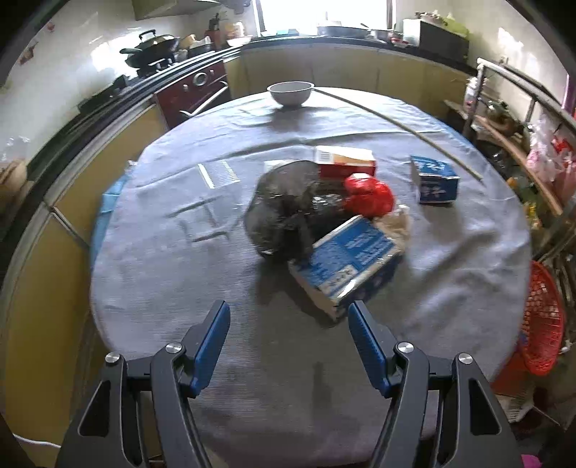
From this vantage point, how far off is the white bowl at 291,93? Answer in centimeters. 43.2 cm
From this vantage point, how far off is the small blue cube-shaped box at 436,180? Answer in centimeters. 24.6 cm
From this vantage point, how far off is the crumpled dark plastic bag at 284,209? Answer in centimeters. 19.7 cm
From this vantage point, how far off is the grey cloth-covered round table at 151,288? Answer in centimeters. 23.5 cm
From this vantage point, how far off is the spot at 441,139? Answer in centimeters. 37.7 cm
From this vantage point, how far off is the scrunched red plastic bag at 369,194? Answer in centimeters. 21.6 cm
